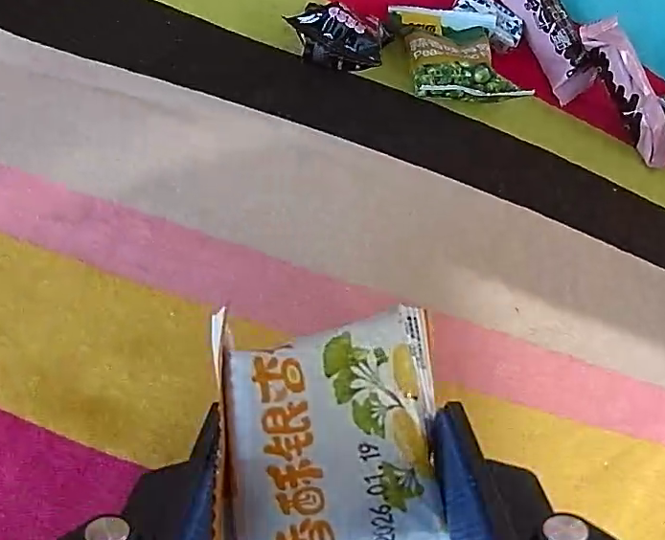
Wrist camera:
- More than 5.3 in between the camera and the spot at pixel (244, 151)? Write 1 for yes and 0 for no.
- 1
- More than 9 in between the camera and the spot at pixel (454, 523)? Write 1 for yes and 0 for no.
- 0
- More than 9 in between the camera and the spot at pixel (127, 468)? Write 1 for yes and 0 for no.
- 0
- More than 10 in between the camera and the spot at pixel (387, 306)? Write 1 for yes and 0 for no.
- 0
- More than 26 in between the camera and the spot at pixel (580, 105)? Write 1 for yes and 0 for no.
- 0
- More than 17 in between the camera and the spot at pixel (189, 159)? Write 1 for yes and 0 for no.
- 0
